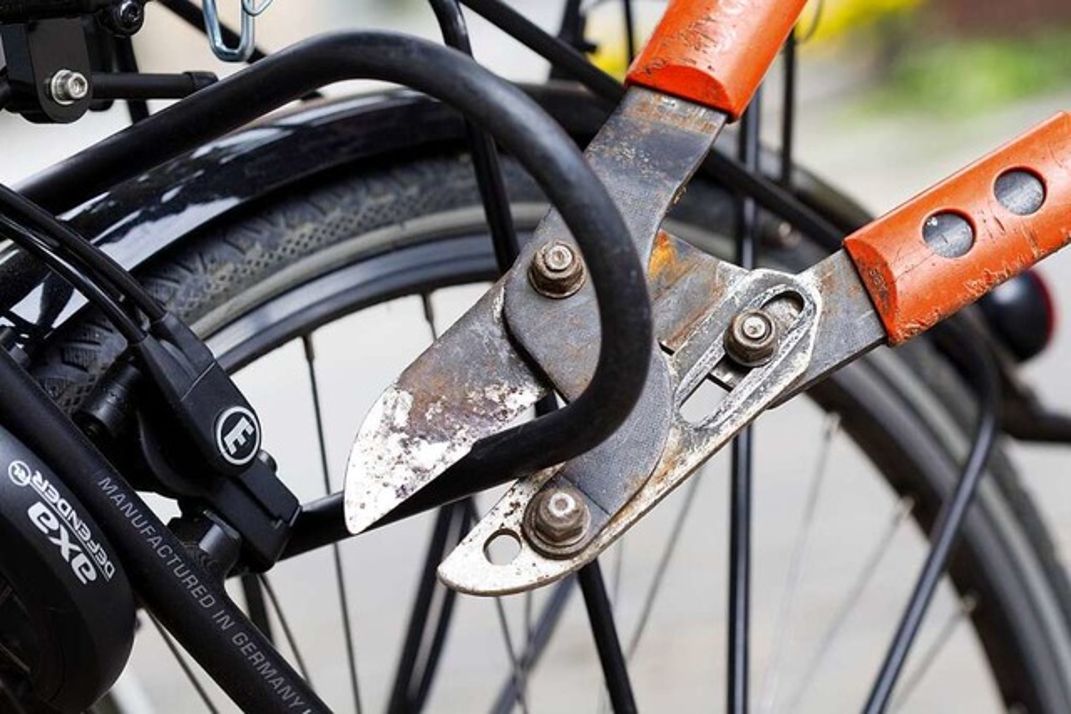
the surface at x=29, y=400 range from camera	680 millimeters
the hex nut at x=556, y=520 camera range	698 millimeters
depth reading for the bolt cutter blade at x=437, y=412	700 millimeters
